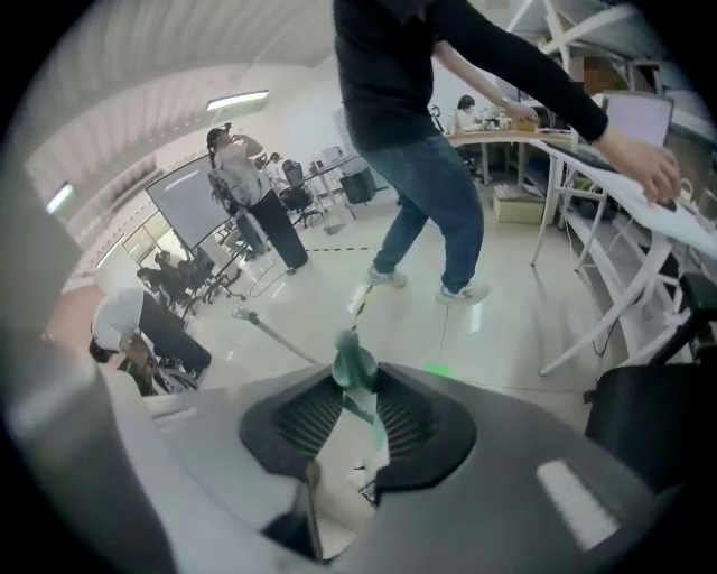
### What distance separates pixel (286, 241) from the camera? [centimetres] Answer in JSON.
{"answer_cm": 163.0}

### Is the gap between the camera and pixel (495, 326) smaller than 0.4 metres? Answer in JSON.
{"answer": false}

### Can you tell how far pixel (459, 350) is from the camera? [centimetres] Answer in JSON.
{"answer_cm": 73.6}

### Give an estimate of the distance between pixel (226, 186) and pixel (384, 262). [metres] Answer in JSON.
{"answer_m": 1.422}

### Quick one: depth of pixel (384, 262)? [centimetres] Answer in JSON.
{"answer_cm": 100.8}

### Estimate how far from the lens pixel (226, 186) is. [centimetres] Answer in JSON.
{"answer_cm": 106.8}

